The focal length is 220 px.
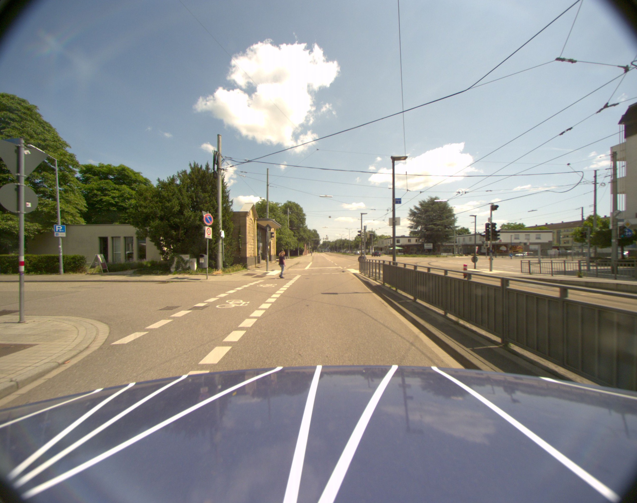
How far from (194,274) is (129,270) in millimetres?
6586

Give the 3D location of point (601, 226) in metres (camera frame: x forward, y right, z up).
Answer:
(21.80, 27.51, 2.66)

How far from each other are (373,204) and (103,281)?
798 inches

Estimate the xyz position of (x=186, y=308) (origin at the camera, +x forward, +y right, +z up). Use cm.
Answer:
(632, -377, -153)

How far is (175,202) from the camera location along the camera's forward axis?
12422mm

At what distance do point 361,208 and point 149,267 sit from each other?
16998mm

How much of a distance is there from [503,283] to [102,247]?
26.8 m

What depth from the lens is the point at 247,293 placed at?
28.0 feet

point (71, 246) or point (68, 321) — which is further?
point (71, 246)

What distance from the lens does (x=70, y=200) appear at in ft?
60.0

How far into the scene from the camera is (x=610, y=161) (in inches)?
742

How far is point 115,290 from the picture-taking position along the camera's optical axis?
8857mm

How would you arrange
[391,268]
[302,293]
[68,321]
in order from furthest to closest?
[302,293]
[391,268]
[68,321]

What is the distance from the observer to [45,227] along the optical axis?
1692cm

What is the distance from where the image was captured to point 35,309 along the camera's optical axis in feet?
20.0

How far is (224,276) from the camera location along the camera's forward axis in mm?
13435

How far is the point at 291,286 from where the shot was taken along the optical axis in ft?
33.8

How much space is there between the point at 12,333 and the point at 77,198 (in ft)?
80.1

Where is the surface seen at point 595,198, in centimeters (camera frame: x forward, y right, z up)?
(2973, 3660, 740)

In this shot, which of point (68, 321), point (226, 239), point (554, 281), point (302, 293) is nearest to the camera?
point (68, 321)

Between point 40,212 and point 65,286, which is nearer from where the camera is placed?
point 65,286

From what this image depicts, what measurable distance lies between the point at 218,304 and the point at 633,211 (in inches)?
1041

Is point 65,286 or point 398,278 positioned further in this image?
point 65,286
